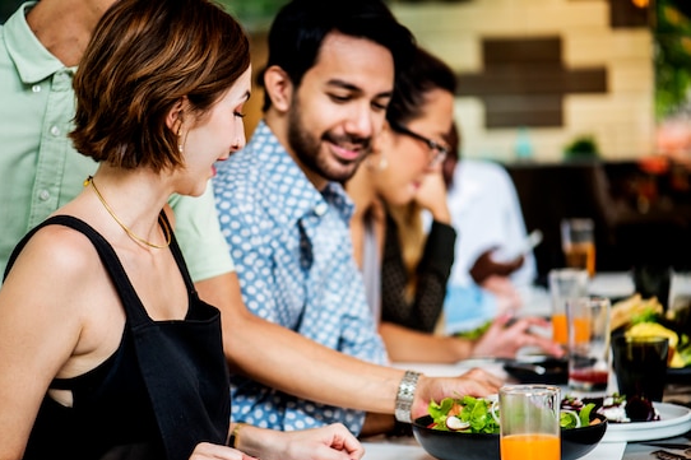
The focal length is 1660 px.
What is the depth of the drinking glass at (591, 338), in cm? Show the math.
Edges: (588, 297), (588, 391)
Actual span ~ 14.8 cm
Apparent span = 391 - 297 = 94 px
Distance from the camera = focal length * actual span / apparent span = 1660 * 14.8 / 94 = 261.4 cm
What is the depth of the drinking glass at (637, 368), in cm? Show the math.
Edges: (651, 337), (651, 401)
Actual span ~ 9.4 cm
Apparent span = 401 - 337 = 64 px
Distance from the camera = focal length * actual span / apparent span = 1660 * 9.4 / 64 = 243.8 cm
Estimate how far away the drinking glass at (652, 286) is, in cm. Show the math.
Edges: (664, 265), (664, 309)
Actual span ~ 9.1 cm
Apparent span = 309 - 265 = 44 px
Distance from the camera = focal length * actual span / apparent span = 1660 * 9.1 / 44 = 343.3 cm
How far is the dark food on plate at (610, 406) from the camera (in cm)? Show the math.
Edges: (560, 408), (655, 408)
Actual span ~ 13.0 cm
Apparent span = 655 - 560 = 95 px
Distance from the camera = focal length * actual span / apparent span = 1660 * 13.0 / 95 = 227.2 cm
